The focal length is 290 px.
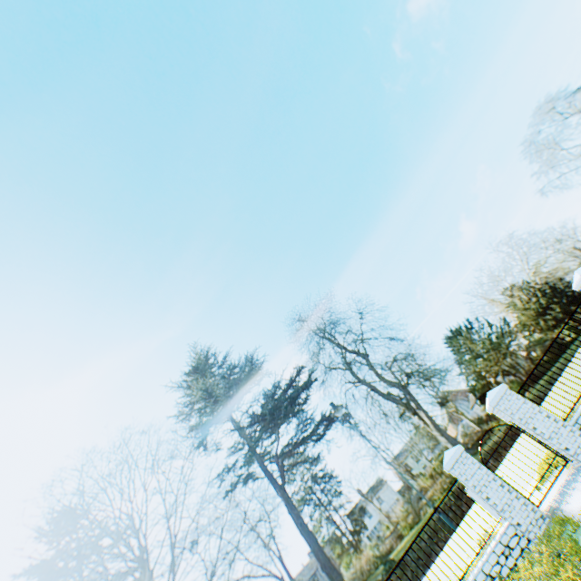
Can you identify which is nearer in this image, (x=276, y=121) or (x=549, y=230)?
(x=549, y=230)

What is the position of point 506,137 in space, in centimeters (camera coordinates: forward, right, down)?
(5288, 3924, -2784)

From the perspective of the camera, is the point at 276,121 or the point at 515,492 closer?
the point at 515,492

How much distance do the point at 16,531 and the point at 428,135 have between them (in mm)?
100542

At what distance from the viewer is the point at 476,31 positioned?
4931 cm

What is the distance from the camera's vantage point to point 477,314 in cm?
5853

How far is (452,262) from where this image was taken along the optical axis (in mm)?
60812

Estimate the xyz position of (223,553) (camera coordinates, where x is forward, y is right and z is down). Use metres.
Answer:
(52.19, -11.99, 47.21)

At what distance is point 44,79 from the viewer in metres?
51.5

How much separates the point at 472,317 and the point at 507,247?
14.9 m

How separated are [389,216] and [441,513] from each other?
57807mm

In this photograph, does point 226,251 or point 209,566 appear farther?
point 226,251

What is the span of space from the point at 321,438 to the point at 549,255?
55759 mm

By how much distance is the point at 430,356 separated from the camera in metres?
61.2

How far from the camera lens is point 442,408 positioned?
57.9m

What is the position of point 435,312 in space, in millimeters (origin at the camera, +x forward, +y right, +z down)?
(62250, 31028, 4766)

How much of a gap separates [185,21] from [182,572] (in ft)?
323

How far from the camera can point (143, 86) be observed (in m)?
57.3

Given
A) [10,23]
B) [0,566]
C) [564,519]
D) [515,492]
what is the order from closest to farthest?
1. [564,519]
2. [515,492]
3. [0,566]
4. [10,23]

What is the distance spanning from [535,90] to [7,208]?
312 ft

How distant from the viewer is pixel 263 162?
66.2 meters

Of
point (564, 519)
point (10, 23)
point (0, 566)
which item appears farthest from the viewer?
point (10, 23)

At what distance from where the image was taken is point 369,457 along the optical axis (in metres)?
59.0
